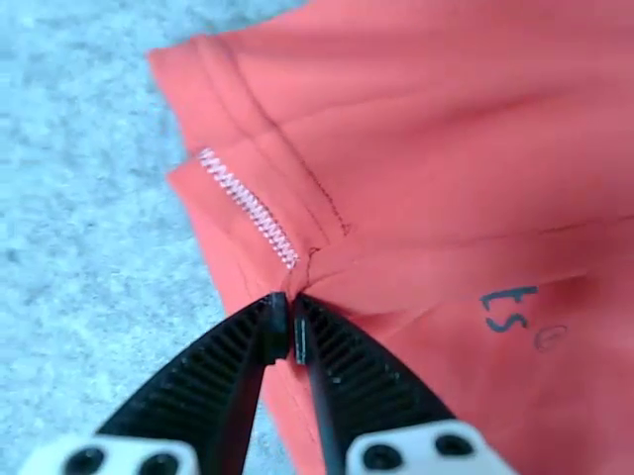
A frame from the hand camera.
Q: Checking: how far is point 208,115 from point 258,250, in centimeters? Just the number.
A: 4.2
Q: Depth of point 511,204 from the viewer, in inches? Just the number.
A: 5.2
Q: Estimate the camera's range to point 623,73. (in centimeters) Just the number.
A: 12.3
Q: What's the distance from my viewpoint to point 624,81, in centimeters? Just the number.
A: 12.3
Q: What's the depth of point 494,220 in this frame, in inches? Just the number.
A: 5.3
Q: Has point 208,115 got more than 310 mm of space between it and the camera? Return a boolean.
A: False
